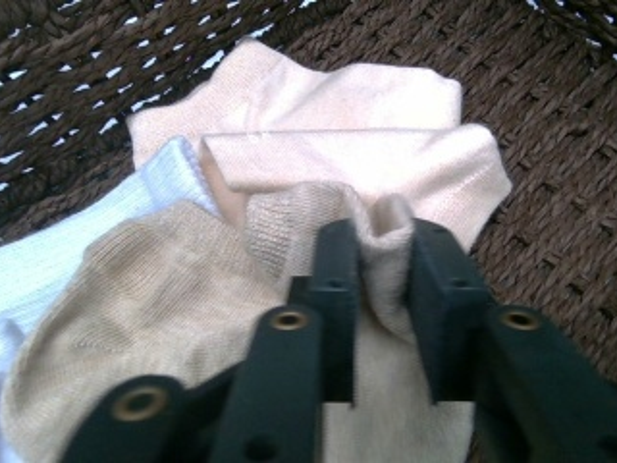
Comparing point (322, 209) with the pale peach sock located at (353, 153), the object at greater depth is the pale peach sock located at (353, 153).
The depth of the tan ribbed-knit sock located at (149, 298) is 12 centimetres.
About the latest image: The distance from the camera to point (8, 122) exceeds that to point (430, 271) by 6 centimetres.
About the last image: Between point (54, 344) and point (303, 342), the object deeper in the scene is point (54, 344).
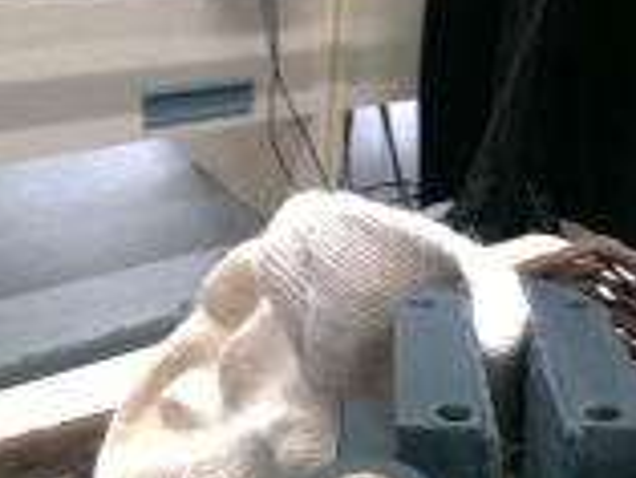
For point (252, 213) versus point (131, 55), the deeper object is point (252, 213).
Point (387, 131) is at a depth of 199 centimetres.
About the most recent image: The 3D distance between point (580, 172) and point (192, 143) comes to 106 centimetres.
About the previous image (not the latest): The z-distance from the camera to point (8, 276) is 14 centimetres.
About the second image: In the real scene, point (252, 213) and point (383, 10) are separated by 58 centimetres, point to point.
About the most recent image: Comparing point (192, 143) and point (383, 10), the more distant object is point (192, 143).
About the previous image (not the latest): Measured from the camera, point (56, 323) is 11 centimetres away.
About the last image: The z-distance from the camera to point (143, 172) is 227 centimetres.
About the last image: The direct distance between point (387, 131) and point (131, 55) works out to 66 centimetres.
